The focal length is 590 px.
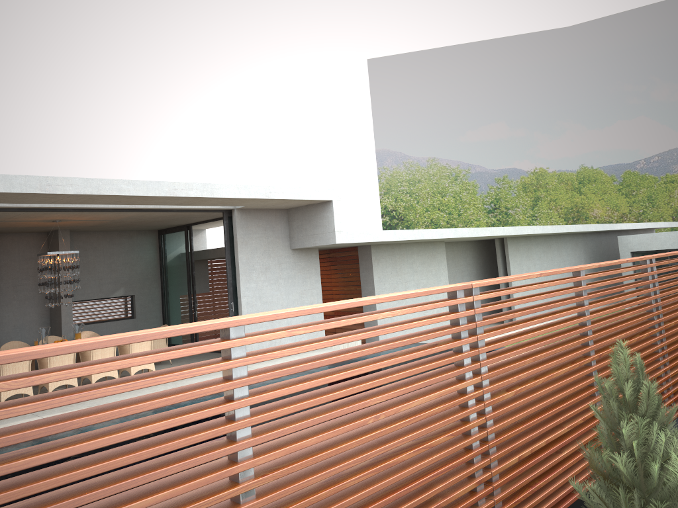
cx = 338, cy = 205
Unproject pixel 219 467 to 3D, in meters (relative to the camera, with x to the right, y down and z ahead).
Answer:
(-0.50, 1.10, 2.44)

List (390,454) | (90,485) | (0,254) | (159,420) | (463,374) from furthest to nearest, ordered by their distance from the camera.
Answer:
(0,254) > (463,374) > (390,454) > (159,420) > (90,485)

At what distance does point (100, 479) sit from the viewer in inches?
84.6

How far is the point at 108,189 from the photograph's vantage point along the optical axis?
8959 mm

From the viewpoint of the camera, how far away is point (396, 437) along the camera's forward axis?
3.21 m

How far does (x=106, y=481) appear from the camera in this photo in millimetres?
2123

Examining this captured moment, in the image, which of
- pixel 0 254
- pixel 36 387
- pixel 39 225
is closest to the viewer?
pixel 36 387

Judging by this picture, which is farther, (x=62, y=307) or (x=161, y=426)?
(x=62, y=307)

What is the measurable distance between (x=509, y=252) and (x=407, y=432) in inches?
700

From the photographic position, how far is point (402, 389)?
3.23 m

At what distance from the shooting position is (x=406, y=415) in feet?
10.9

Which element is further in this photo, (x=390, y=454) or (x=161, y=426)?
(x=390, y=454)

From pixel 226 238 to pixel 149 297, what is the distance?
15.8ft

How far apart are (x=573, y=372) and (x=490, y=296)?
146 centimetres

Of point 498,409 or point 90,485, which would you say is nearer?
point 90,485

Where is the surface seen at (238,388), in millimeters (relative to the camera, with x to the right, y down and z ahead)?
(-434, 795, 2532)

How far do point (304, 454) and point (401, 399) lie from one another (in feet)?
2.54

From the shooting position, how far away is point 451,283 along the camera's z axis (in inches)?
790

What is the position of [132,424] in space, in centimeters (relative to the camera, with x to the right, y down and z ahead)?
(-79, 84, 223)

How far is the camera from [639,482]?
11.5 feet

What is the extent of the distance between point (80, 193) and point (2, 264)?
640 centimetres

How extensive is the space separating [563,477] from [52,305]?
10134mm

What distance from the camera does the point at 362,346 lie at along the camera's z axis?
317 cm
